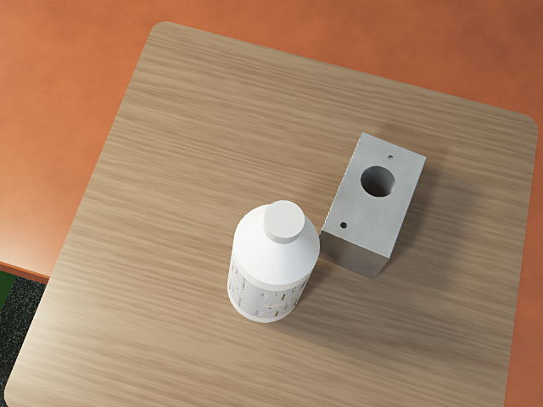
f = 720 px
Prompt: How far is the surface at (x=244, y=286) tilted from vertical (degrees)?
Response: roughly 0 deg

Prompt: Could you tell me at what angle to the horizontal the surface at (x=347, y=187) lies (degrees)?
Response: roughly 0 deg

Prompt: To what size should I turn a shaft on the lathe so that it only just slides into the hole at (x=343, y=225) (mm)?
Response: roughly 6 mm

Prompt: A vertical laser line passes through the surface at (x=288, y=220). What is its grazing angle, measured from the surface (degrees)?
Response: roughly 90 deg

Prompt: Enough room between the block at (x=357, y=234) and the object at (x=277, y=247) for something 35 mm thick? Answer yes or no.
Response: no

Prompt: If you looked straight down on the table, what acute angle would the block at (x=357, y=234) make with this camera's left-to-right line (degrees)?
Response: roughly 68 deg

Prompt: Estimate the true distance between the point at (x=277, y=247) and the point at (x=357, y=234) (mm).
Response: roughly 125 mm

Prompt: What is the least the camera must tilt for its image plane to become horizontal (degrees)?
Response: roughly 25 deg

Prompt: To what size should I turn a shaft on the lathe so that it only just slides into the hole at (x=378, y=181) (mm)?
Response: roughly 32 mm

